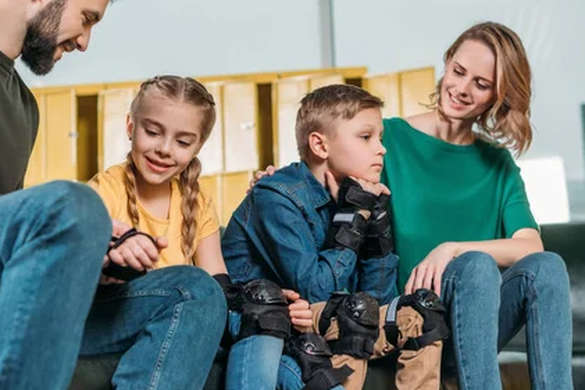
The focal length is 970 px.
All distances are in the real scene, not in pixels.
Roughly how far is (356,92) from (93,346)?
883 millimetres

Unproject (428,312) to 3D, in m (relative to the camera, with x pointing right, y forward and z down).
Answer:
(0.25, 1.76, 0.21)

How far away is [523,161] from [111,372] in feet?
12.1

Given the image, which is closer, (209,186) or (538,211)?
(209,186)

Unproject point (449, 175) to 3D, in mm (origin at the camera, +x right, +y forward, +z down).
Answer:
(355, 2184, -44)

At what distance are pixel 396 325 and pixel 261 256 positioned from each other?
319 mm

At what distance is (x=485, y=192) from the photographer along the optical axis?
217cm

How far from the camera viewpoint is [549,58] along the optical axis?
199 inches

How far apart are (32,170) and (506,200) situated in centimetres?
270

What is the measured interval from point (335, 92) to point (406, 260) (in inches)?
15.5

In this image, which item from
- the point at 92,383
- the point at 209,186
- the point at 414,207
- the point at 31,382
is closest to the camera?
the point at 31,382

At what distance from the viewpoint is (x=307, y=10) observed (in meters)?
5.20

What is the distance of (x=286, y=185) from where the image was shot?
1912mm

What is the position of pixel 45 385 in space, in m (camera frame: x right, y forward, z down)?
(-0.28, 1.08, 0.21)

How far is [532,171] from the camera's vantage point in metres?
4.73

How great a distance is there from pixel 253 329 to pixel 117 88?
2782 mm

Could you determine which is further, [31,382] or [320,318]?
[320,318]

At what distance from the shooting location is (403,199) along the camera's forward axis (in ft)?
7.02

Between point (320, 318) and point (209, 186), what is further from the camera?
point (209, 186)

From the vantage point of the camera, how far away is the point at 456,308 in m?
1.77

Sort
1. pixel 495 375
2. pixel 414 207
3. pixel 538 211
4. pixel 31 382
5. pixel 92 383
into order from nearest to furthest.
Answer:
pixel 31 382
pixel 92 383
pixel 495 375
pixel 414 207
pixel 538 211

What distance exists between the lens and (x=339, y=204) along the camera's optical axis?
1905 mm

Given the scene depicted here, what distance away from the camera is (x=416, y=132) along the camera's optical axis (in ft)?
7.26
